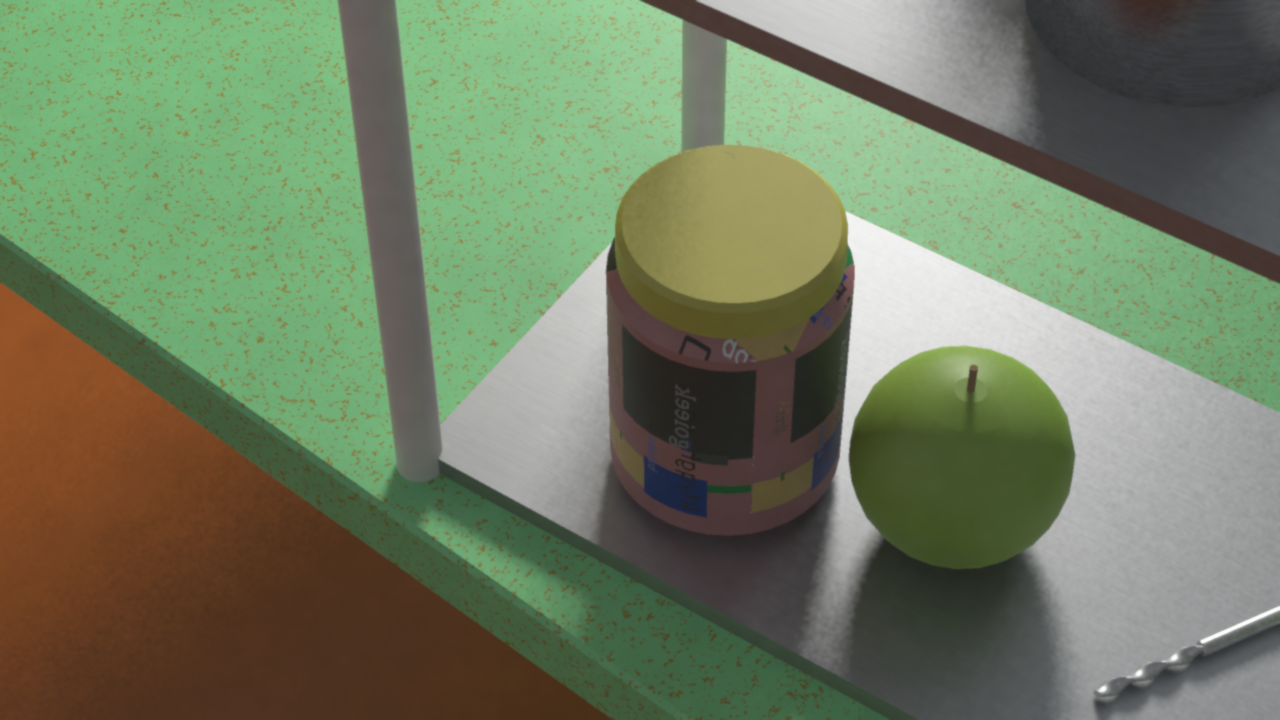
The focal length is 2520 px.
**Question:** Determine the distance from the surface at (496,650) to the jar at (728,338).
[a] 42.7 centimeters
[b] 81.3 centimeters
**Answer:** b

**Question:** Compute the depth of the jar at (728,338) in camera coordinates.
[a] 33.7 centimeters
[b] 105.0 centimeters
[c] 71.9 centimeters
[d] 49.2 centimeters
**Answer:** c

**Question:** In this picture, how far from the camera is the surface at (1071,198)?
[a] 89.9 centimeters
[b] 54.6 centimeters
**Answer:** a

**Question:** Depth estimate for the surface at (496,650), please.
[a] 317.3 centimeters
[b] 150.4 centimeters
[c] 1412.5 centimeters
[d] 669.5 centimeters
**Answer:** b

